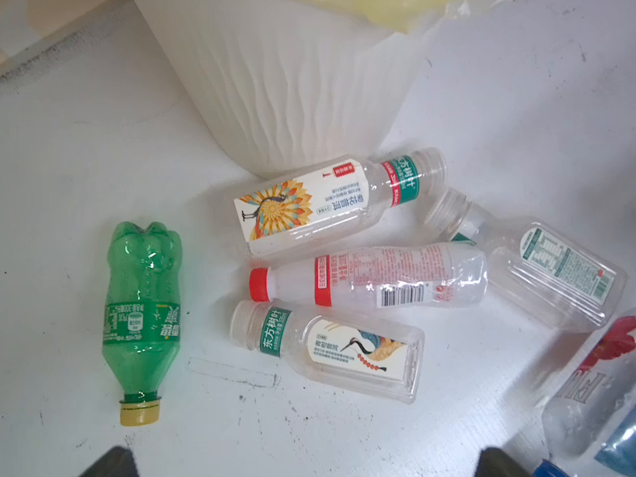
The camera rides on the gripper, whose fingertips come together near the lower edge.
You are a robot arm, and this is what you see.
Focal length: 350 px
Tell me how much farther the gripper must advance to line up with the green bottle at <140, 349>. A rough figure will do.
17 cm
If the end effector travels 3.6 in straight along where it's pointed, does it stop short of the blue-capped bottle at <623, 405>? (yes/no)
yes
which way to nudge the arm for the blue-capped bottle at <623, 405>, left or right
right
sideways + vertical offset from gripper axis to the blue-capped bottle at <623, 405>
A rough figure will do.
right by 24 cm, down by 12 cm
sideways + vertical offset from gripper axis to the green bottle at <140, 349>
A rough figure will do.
left by 13 cm, down by 9 cm
